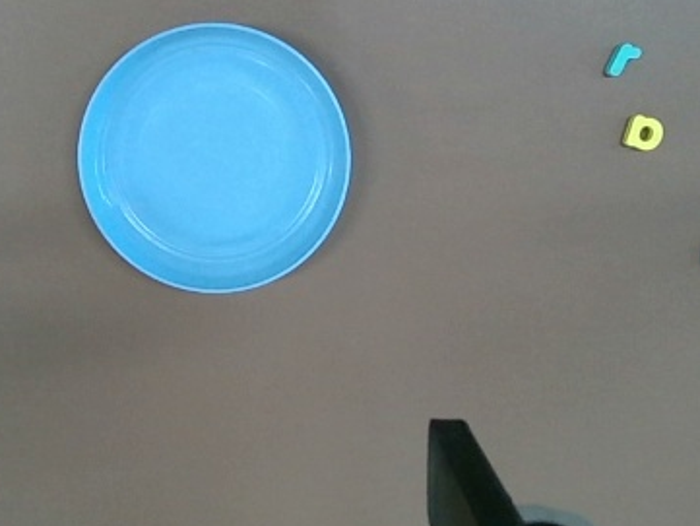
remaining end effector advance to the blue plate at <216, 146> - 40 centimetres.
